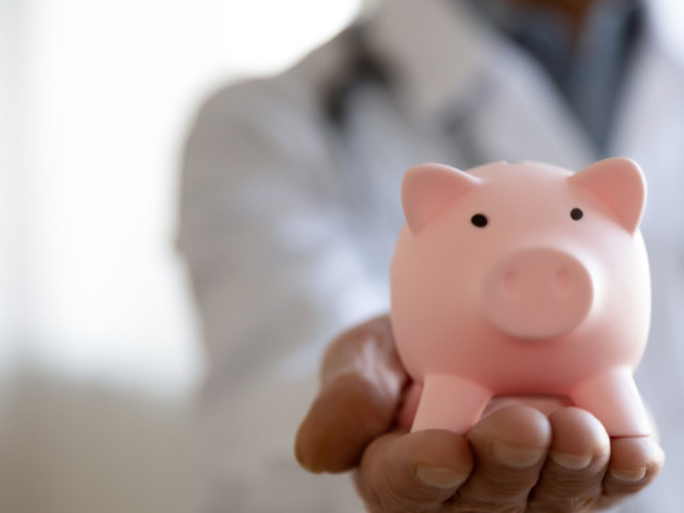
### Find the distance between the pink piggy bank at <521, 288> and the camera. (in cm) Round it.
53 cm or so.

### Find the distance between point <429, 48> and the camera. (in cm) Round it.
91 cm or so.

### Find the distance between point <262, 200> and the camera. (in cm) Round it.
87 cm or so.

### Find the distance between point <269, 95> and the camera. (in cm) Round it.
91 cm or so.

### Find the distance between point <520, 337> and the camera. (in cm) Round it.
53 cm or so.

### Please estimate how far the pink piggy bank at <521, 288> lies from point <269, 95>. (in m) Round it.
They're about 0.42 m apart.

